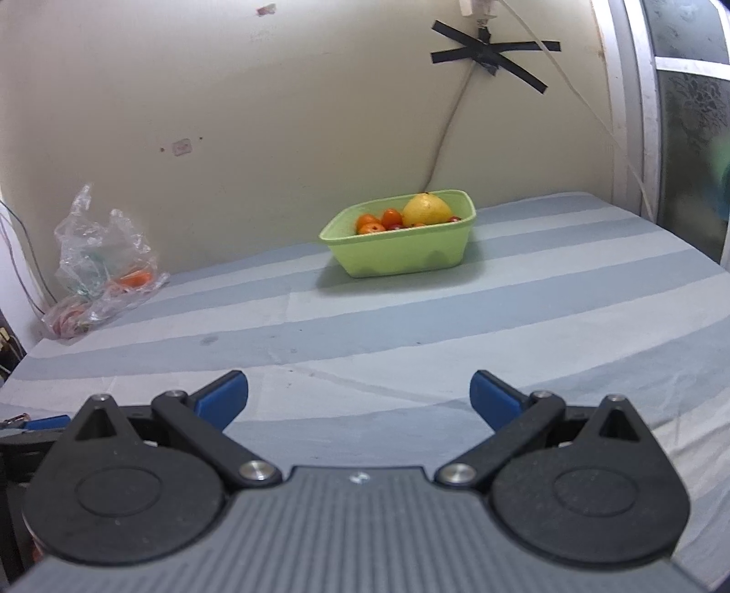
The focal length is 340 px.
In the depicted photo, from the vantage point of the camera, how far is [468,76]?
0.436m

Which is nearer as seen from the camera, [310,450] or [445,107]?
[310,450]

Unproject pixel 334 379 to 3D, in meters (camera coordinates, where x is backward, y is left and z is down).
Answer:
(-0.258, 0.016, 0.067)

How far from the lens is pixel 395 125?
0.484m

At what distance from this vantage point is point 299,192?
538 mm

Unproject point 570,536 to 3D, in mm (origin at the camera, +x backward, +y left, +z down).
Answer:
(-34, -33, 37)

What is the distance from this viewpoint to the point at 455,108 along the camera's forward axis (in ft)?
1.524

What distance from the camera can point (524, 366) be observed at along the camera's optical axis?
0.220 metres

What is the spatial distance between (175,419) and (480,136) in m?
0.563

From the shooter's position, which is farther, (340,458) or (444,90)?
(444,90)

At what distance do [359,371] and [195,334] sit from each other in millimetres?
221

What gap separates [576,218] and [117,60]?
82.3 centimetres

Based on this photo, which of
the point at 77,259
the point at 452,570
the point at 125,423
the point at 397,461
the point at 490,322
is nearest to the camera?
the point at 452,570

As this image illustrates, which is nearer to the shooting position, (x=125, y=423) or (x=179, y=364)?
(x=125, y=423)

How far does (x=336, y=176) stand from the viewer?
52.6 centimetres

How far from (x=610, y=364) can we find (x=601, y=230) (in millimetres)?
265

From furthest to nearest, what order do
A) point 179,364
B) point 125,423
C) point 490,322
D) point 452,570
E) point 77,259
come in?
point 77,259 → point 179,364 → point 490,322 → point 125,423 → point 452,570

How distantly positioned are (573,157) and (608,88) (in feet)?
0.576

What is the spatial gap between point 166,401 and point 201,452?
1.04 inches

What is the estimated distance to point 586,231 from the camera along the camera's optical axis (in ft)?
1.214

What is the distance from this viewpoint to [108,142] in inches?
18.41

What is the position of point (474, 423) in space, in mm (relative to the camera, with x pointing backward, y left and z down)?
(-192, -75, 82)

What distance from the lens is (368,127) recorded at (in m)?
0.487
